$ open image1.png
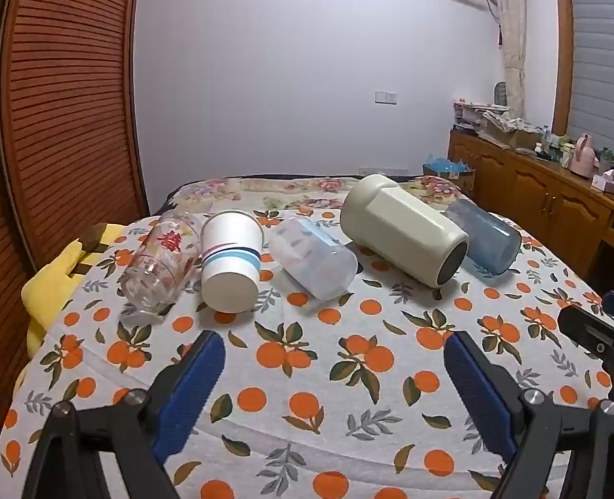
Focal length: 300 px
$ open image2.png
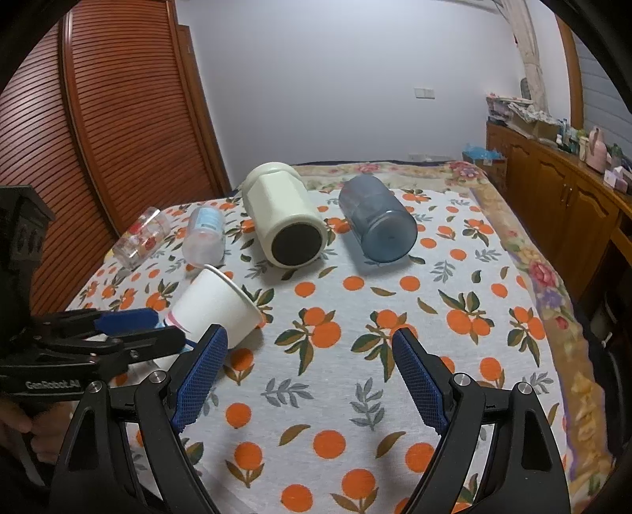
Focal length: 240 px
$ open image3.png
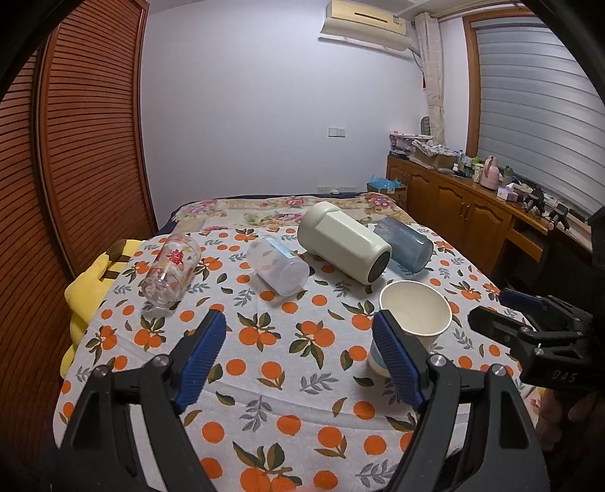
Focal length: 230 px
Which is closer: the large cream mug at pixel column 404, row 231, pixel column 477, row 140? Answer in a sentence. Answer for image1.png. The large cream mug at pixel column 404, row 231 is closer.
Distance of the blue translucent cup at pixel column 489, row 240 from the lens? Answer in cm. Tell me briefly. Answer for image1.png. Roughly 30 cm.
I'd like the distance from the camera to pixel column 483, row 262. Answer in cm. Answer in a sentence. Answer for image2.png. The depth is 22 cm.
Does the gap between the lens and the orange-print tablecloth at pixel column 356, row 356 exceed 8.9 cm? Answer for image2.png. Yes
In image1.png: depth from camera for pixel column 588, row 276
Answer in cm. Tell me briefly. Depth: 95 cm.
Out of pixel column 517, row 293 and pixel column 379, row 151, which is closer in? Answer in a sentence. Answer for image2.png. It's pixel column 517, row 293.
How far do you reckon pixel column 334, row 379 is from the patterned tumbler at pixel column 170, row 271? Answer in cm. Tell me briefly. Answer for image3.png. Best guess: 23 cm.
